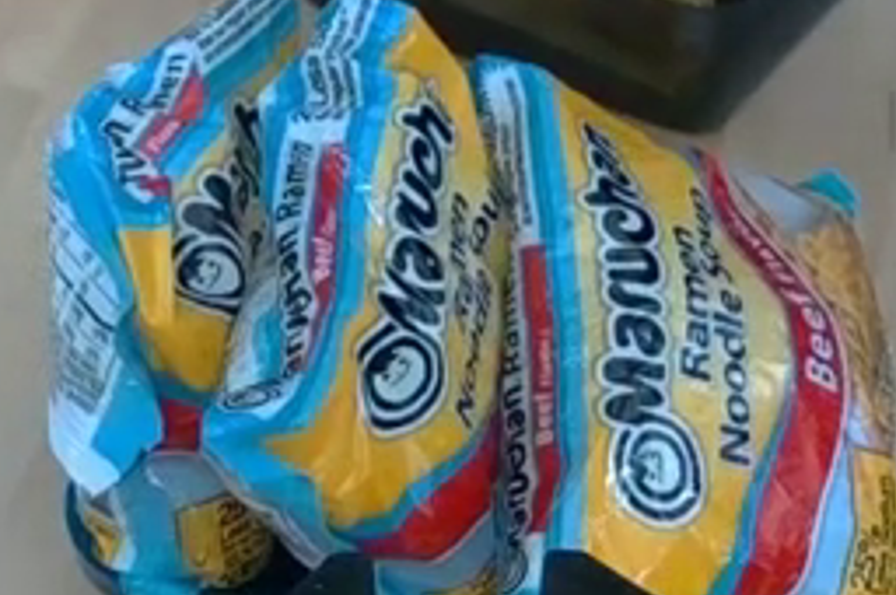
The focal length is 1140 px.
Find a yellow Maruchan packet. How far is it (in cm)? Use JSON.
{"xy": [348, 421], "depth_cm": 19.3}
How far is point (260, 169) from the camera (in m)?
0.244
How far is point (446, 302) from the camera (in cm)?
21.2
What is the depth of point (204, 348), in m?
0.212
